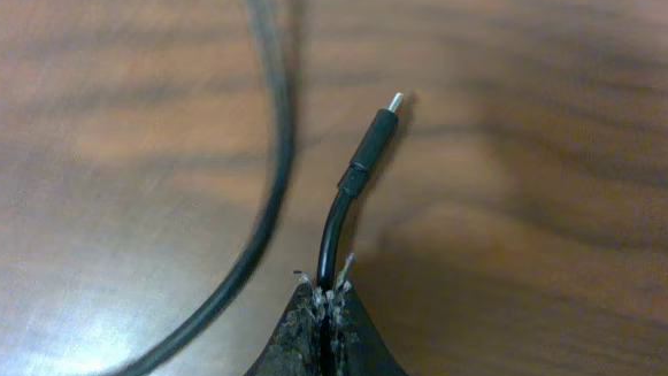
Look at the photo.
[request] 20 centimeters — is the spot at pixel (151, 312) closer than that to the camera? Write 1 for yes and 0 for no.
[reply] 1
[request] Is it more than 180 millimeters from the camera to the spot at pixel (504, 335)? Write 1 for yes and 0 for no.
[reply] 0
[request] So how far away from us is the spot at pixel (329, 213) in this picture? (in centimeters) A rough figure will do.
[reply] 11 centimeters from the camera.
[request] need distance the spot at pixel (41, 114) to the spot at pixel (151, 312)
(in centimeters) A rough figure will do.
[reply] 7 centimeters or so.
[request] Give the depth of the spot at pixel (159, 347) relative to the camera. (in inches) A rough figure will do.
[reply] It's 4 inches away.
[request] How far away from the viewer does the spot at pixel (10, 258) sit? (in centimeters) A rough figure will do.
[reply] Its depth is about 11 centimeters.
